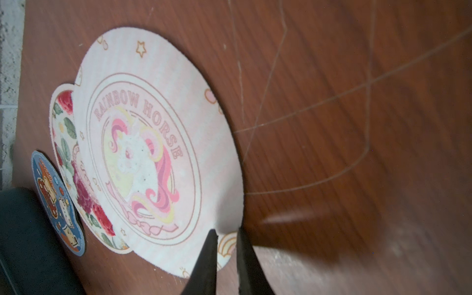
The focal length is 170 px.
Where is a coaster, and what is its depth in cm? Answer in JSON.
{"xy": [56, 201], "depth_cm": 27.8}
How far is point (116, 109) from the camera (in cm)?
12.1
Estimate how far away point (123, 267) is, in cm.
20.2
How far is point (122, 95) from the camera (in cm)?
11.4
